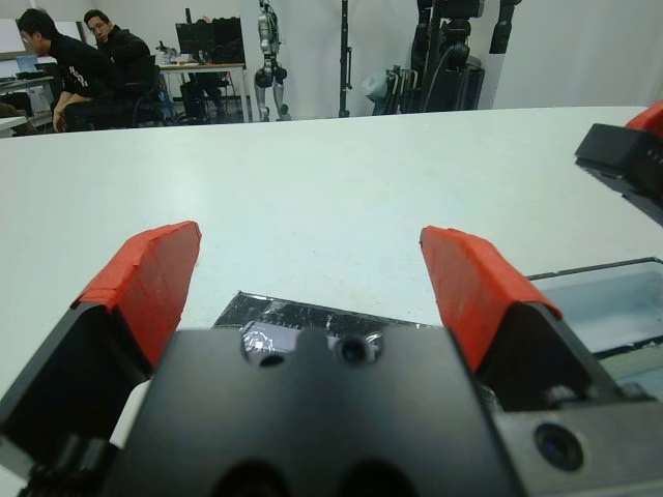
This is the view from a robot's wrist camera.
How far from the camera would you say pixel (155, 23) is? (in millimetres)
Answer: 2780
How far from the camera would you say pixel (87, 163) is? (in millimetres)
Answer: 412
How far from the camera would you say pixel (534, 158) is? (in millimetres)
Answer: 413
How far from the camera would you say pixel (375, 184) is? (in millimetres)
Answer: 339
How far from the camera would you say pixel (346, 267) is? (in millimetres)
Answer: 213
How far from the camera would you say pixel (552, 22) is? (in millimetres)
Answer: 1453
